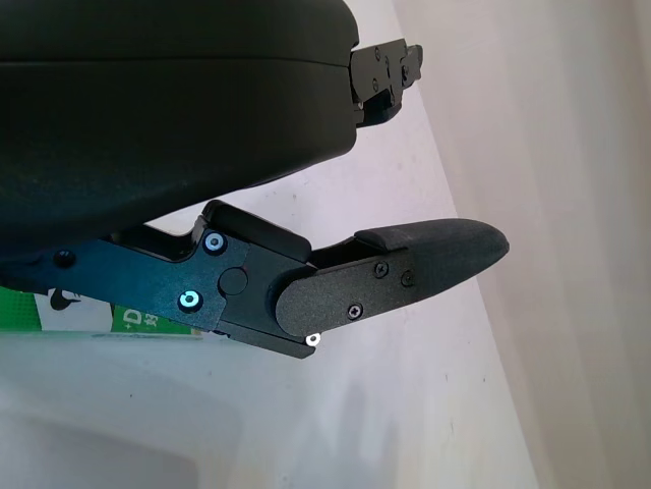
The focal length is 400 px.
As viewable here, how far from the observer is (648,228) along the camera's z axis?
49.3cm

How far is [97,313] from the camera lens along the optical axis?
14.1 cm

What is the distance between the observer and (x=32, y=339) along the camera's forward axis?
0.144 m

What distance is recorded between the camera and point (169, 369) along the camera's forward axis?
0.585ft

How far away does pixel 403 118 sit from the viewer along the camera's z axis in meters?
0.386

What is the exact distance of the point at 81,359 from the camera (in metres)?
0.154

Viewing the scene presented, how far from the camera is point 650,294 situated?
0.519m

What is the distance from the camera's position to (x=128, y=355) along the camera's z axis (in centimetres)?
16.7

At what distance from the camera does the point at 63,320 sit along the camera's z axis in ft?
0.441
